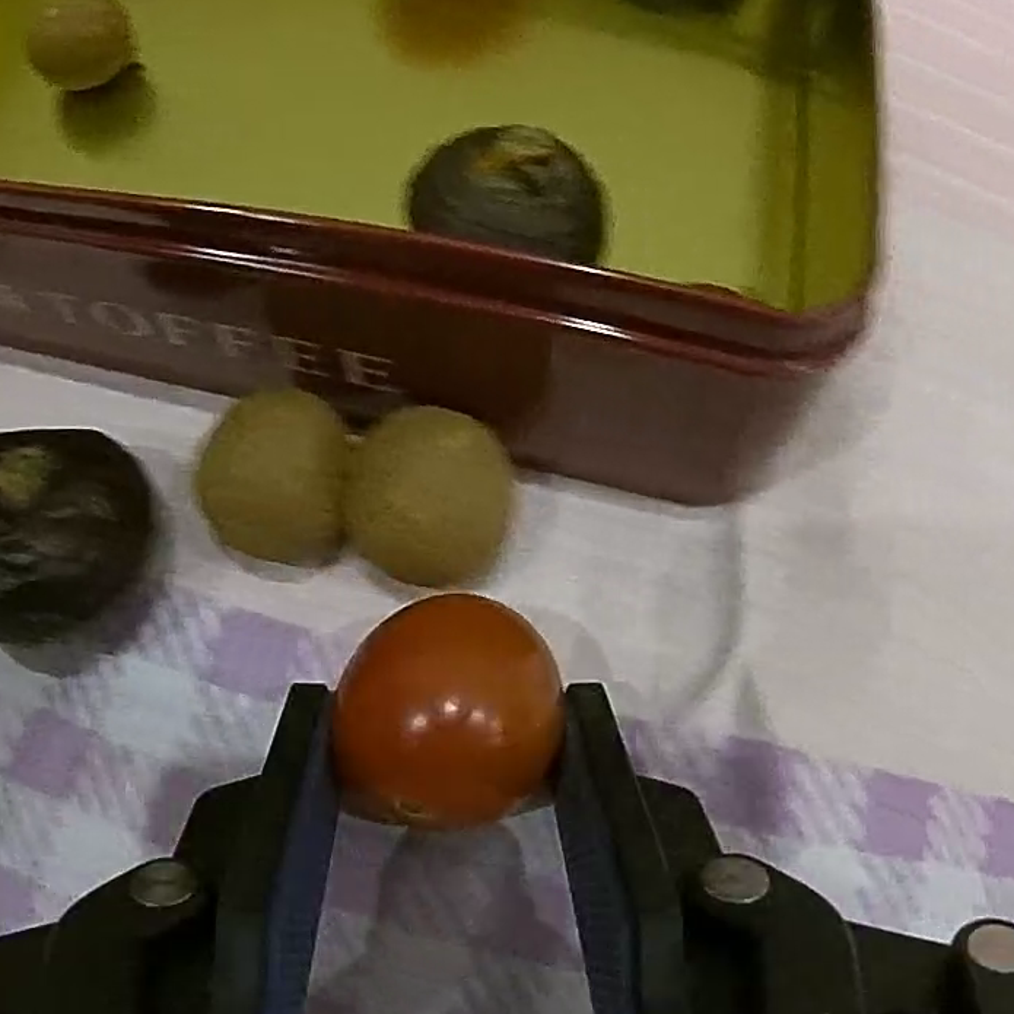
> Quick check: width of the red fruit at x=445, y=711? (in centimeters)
2.8 cm
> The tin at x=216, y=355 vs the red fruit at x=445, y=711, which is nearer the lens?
The red fruit
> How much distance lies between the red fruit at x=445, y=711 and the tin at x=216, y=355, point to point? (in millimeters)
67 mm
